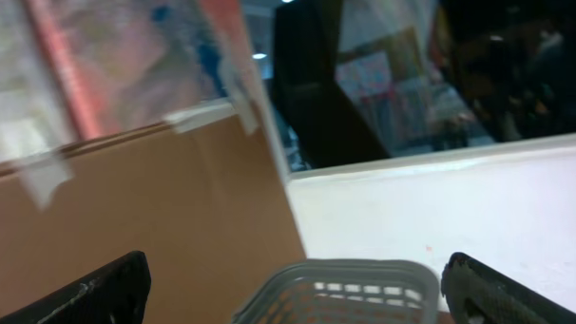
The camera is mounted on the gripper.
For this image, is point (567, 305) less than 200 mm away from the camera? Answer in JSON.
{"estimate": false}
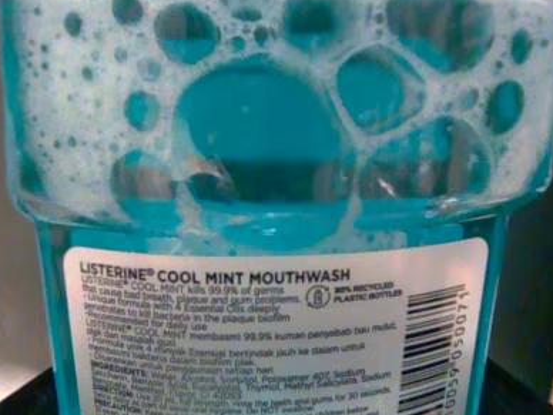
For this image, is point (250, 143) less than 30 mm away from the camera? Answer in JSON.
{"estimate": false}
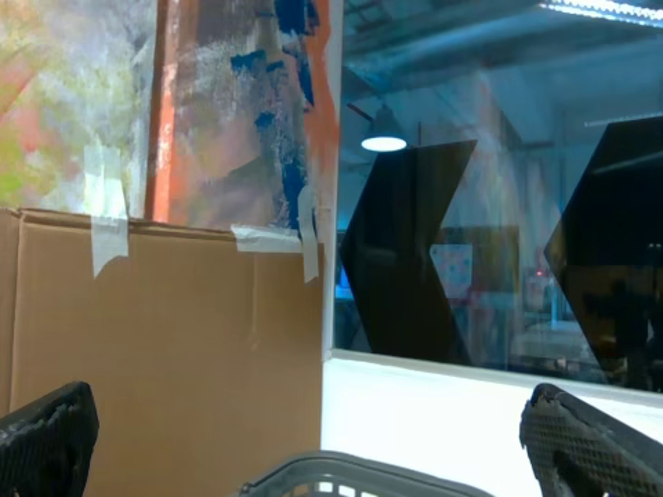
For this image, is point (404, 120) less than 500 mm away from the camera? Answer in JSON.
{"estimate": false}
